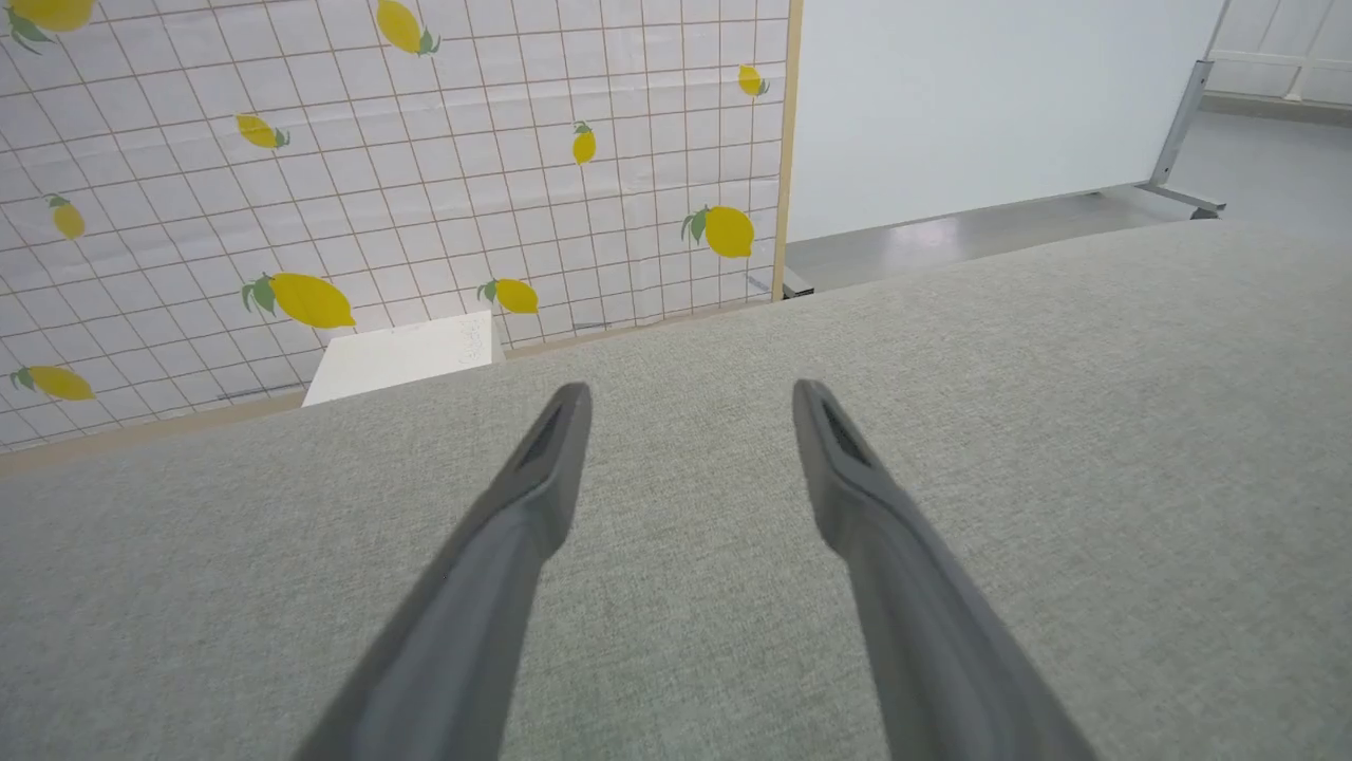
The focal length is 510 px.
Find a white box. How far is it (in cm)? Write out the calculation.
Position in the image: (407, 355)
Edge pixels: (316, 371), (495, 328)
Size in pixels = sqrt((495 - 316)^2 + (371 - 328)^2) = 184 px
Actual size ≈ 23.0 cm
Distance = focal length * actual size / size in pixels = 510 * 23.0 / 184 = 63.8 cm
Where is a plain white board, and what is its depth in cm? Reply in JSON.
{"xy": [982, 94], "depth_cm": 101.3}
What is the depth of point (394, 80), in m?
0.566
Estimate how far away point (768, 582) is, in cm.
15.2
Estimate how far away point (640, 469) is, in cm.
19.5
